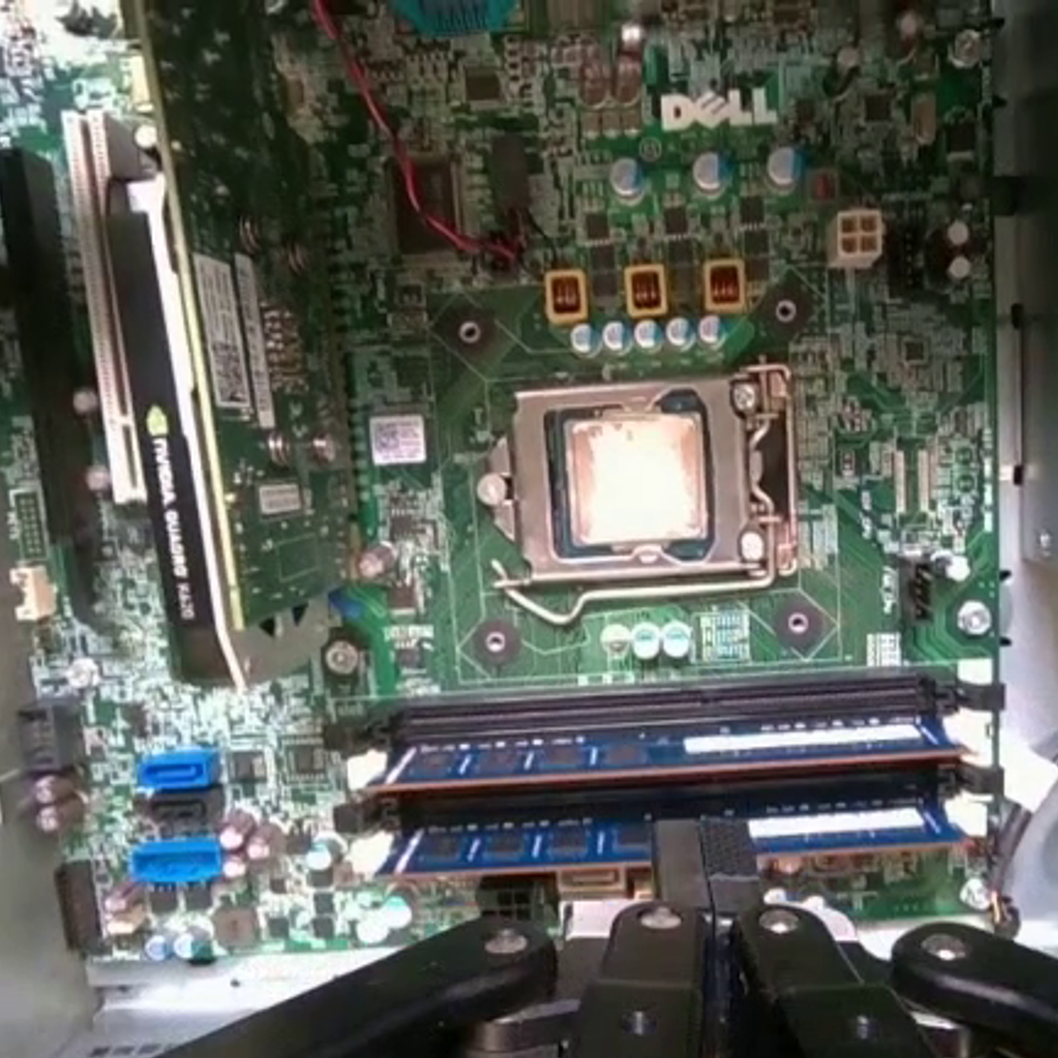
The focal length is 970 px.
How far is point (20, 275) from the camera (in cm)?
22.5
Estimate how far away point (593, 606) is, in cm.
24.0
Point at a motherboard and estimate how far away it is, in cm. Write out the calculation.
Position in the image: (471, 361)
Edge pixels: (5, 480), (992, 471)
Apparent size = sqrt((992 - 5)^2 + (480 - 471)^2) = 987 px
Real size: about 24.3 cm
Depth = focal length * real size / apparent size = 970 * 24.3 / 987 = 23.9 cm
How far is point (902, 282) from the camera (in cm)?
22.8
